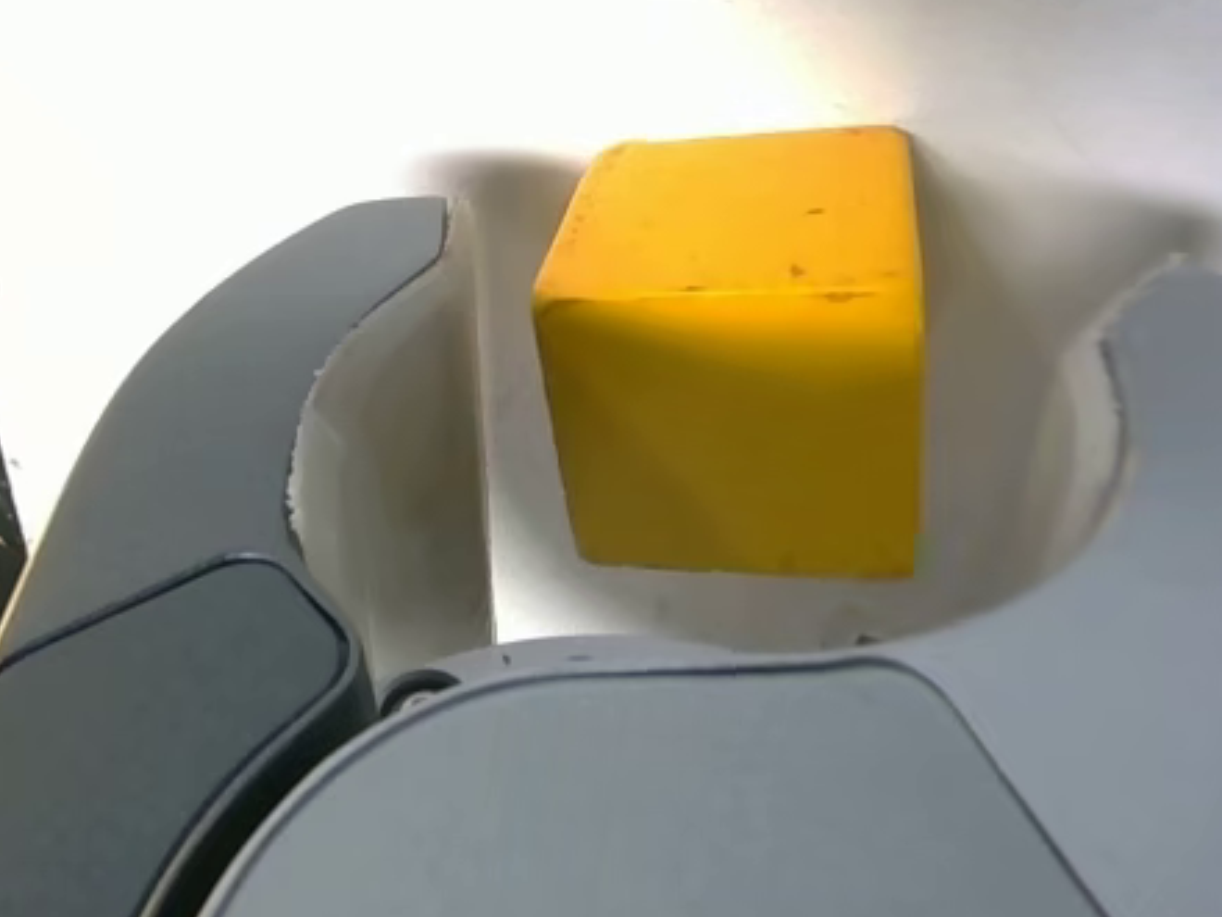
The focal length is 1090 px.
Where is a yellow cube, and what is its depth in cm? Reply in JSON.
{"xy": [726, 309], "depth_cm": 10.6}
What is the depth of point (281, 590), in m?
0.072
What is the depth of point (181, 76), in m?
0.164
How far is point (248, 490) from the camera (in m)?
0.080
